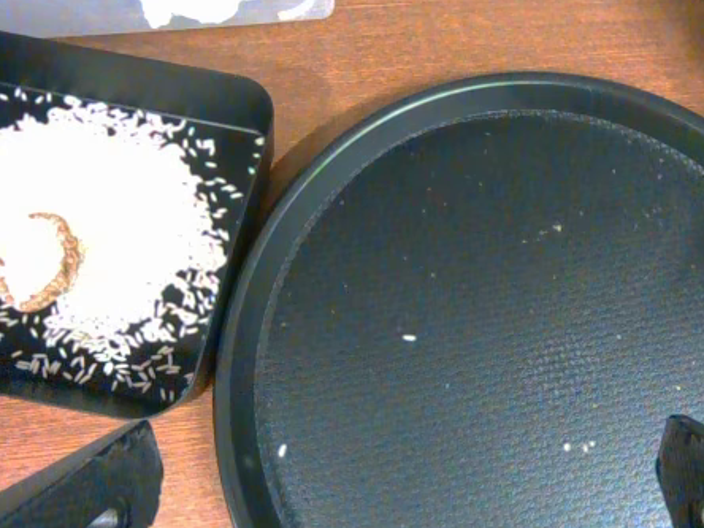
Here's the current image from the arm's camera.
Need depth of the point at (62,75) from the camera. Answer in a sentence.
I'd say 32 cm.
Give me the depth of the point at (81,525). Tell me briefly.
Maybe 8 cm.
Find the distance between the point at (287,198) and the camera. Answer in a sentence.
The camera is 29 cm from the point at (287,198).
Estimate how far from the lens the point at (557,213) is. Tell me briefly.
30 cm from the camera.
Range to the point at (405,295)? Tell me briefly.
Close to 29 cm.
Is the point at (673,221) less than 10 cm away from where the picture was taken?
No.
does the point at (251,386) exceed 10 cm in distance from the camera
Yes.
